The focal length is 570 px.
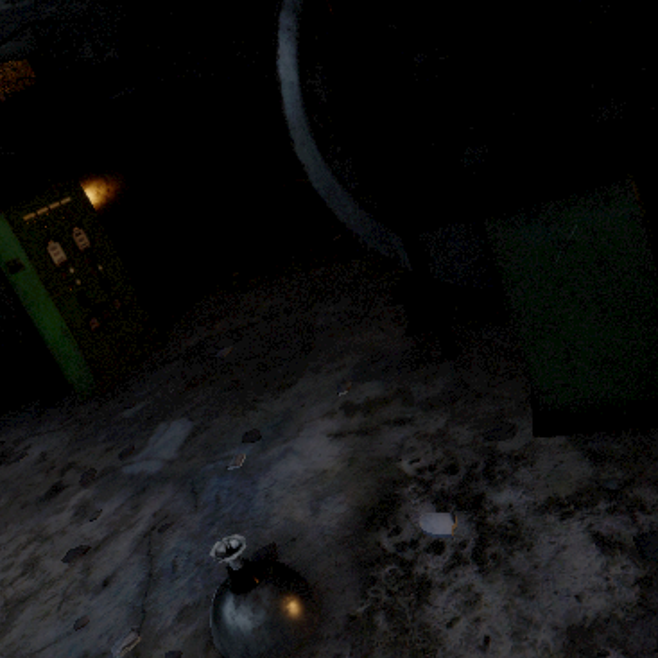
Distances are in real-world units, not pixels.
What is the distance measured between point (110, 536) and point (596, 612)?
318cm

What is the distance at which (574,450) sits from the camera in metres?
3.35

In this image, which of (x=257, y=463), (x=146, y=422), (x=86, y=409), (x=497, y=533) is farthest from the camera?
(x=86, y=409)

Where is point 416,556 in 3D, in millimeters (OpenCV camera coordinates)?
(423, 1134, 3109)

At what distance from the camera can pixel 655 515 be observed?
112 inches

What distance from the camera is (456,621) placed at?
2728mm

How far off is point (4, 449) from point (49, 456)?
1.10 m

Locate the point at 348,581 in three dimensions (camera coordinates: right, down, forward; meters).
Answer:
(0.08, 1.27, 3.12)

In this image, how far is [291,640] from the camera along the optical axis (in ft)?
9.39

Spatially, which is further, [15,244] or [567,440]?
[15,244]

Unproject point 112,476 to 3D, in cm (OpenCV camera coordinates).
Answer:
(-192, 126, 504)

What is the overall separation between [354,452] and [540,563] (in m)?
1.48

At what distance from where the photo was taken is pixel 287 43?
14.0 ft

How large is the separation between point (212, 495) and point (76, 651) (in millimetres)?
1223

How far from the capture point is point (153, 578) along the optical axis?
3.69 metres

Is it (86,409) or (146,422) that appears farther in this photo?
(86,409)

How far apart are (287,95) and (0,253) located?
4.01 m

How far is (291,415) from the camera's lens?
4.82m

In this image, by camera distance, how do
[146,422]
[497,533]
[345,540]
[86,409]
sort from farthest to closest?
[86,409] → [146,422] → [345,540] → [497,533]

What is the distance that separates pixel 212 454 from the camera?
473cm

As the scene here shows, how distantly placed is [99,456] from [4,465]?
4.97 ft

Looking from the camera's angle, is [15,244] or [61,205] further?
[61,205]

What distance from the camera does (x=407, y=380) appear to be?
4622mm
